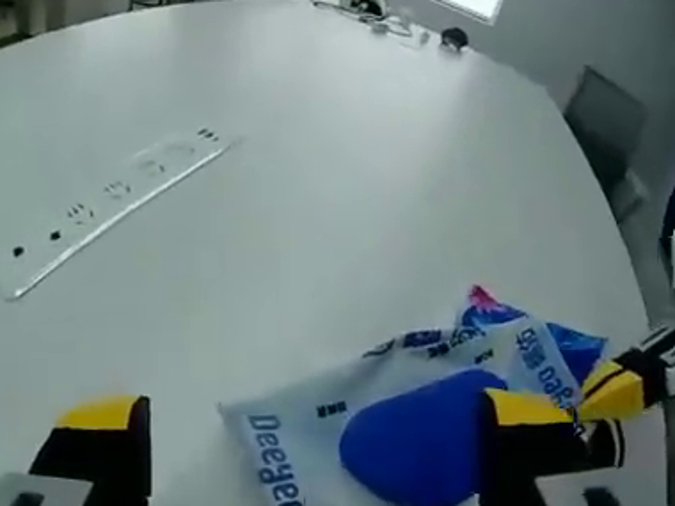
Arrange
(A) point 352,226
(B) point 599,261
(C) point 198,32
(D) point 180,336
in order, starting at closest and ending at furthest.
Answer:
1. (D) point 180,336
2. (A) point 352,226
3. (B) point 599,261
4. (C) point 198,32

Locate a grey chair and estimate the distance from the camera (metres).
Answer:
[603, 142], 1.482 metres

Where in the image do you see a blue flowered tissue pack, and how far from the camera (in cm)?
(530, 345), 22.6 cm

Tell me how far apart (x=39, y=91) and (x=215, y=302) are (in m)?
0.42

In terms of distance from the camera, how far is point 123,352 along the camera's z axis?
0.625ft

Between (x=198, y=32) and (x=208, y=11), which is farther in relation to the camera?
(x=208, y=11)

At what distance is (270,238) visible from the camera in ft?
0.96

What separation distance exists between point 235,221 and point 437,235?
0.635ft

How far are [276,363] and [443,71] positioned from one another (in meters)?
0.95

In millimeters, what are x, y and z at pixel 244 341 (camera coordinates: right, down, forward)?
(-57, 56, 223)

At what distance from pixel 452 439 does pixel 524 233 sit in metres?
0.32

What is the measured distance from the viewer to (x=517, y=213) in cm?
45.0

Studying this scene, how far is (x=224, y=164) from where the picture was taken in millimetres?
342

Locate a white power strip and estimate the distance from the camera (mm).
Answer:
(112, 210), 260 mm

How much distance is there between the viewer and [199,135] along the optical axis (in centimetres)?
36.5

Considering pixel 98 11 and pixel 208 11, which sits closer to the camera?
pixel 208 11

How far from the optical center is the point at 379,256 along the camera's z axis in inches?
12.36

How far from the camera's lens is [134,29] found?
1.922 feet

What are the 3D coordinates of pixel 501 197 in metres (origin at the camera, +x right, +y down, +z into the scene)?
(0.222, -0.072, 0.467)

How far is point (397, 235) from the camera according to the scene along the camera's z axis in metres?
0.34

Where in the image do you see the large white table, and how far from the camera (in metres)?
(320,134), 0.437 metres
